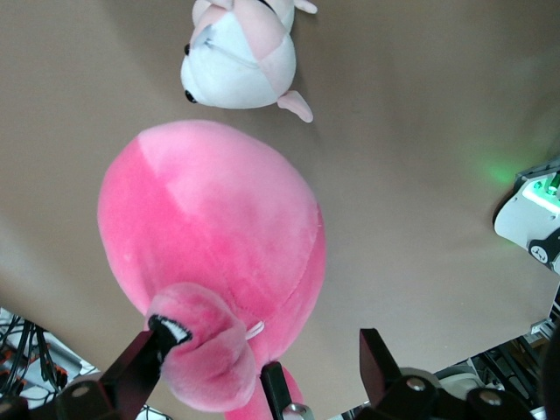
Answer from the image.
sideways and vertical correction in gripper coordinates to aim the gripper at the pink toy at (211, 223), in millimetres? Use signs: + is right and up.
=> (-24, 53)
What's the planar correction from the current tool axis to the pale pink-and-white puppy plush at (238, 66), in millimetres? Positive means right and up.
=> (-26, 171)
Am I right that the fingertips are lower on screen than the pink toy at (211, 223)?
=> yes
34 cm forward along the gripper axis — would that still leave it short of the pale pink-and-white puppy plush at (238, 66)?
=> no
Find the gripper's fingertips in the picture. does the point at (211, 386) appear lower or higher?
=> lower
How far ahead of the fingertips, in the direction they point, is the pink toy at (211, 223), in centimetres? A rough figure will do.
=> 1
